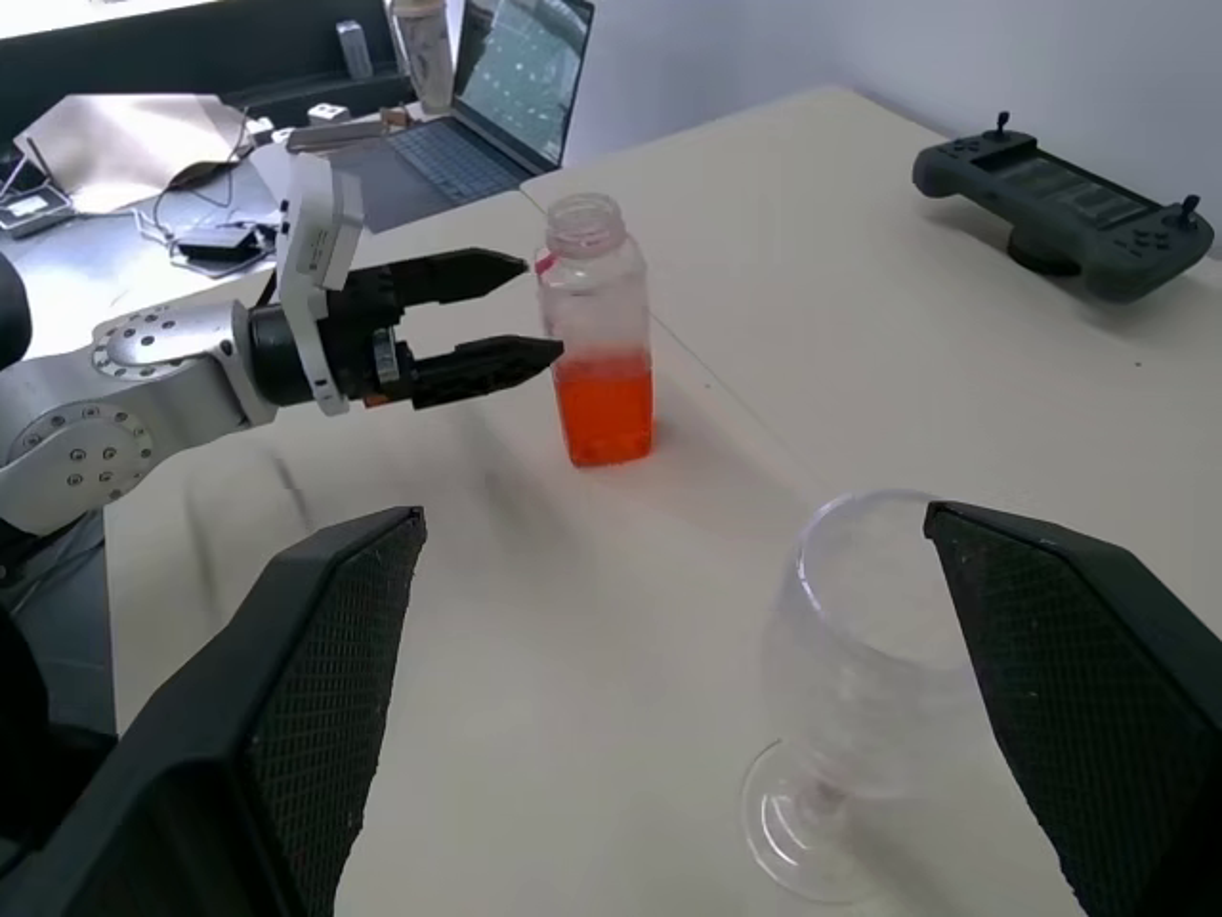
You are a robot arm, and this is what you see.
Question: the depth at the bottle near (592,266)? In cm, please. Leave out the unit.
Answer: 36.1

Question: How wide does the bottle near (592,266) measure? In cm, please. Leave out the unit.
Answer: 5.4

